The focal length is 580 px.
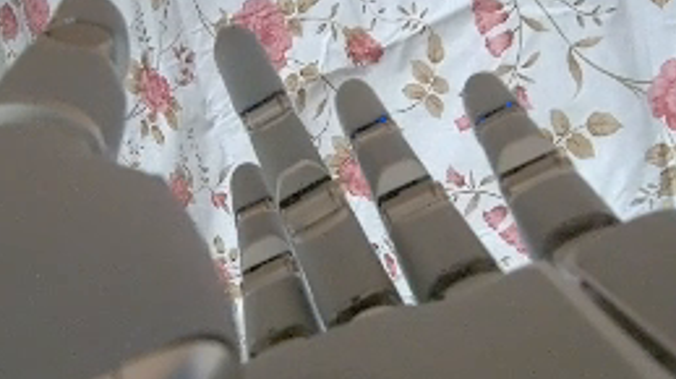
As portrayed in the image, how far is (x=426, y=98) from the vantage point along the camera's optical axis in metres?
0.553

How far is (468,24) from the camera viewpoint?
1.686 feet

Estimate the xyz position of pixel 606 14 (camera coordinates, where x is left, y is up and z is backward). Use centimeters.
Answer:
(-20.2, 12.3, -45.4)

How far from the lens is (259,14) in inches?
24.17

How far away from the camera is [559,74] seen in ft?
1.602

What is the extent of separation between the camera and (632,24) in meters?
0.447

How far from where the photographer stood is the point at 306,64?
1.990 ft

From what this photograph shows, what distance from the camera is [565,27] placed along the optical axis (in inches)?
18.70

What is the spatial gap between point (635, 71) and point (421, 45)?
0.175 meters

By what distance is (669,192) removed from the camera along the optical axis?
47.1cm

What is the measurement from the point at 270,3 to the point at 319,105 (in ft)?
0.368

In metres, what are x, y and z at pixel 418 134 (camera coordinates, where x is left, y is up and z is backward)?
(-0.076, 0.050, -0.568)

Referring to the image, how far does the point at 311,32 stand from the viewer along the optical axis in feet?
1.940

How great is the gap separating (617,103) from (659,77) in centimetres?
3.3

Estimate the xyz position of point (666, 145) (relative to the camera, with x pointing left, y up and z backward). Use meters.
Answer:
(-0.247, 0.032, -0.461)
